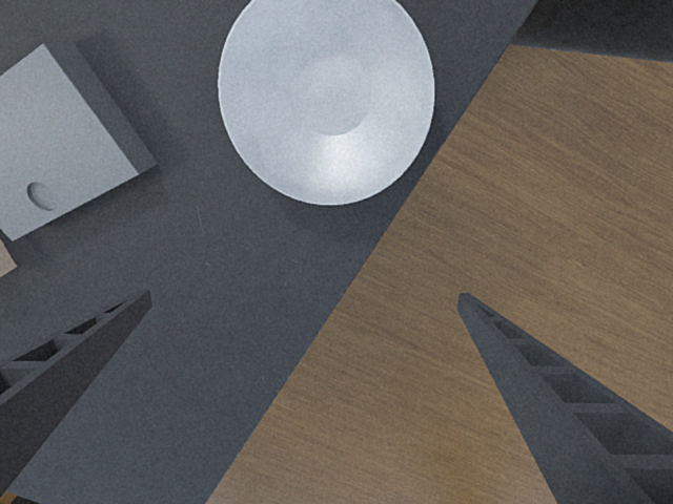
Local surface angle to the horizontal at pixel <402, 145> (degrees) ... 49
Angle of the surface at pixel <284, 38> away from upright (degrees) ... 47
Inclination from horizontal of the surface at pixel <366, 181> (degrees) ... 51
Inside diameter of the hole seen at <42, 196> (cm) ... 3.0
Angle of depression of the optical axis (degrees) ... 59
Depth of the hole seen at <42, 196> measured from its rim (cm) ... 0.5
